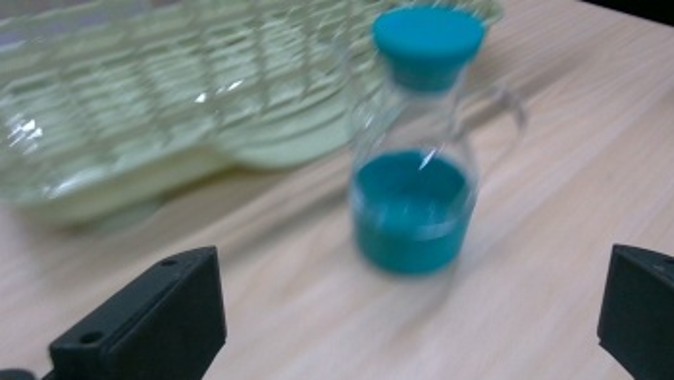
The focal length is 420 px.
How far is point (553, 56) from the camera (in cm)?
41.5
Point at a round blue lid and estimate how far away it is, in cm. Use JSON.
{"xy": [426, 37], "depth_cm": 15.3}
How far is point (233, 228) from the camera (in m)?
0.250
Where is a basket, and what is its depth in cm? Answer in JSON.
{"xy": [135, 95], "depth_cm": 29.6}
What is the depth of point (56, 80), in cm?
30.9
